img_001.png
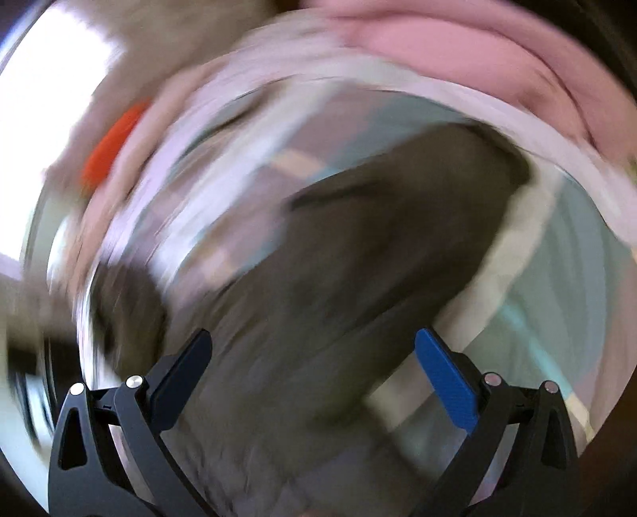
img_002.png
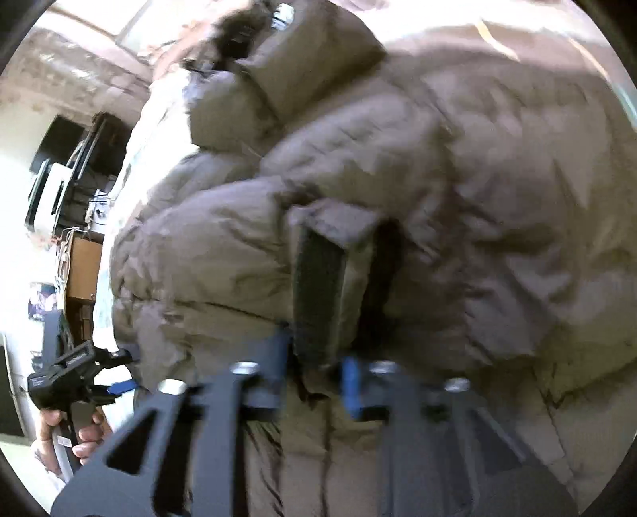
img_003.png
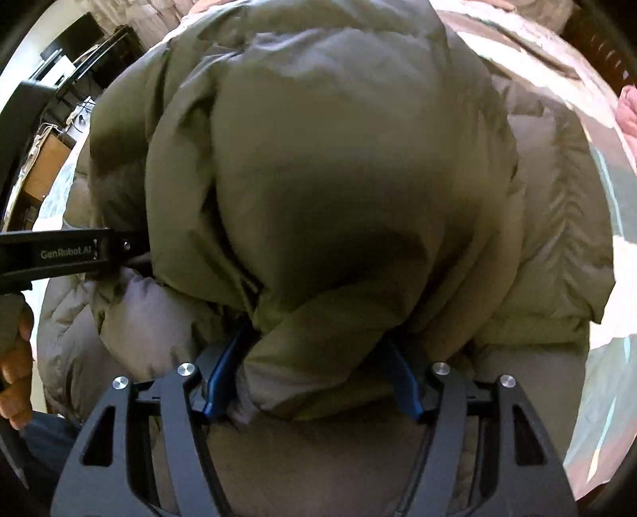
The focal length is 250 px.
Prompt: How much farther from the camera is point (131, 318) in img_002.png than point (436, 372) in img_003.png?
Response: 15.1 centimetres

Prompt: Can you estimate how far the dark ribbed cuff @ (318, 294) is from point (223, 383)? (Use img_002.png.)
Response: Around 5.6 centimetres

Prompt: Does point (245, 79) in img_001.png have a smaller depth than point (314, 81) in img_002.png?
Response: No

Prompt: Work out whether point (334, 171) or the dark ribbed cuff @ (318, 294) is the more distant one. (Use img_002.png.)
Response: Point (334, 171)

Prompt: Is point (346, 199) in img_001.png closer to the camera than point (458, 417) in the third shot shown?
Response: No

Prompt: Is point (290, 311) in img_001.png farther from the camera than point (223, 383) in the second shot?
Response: Yes

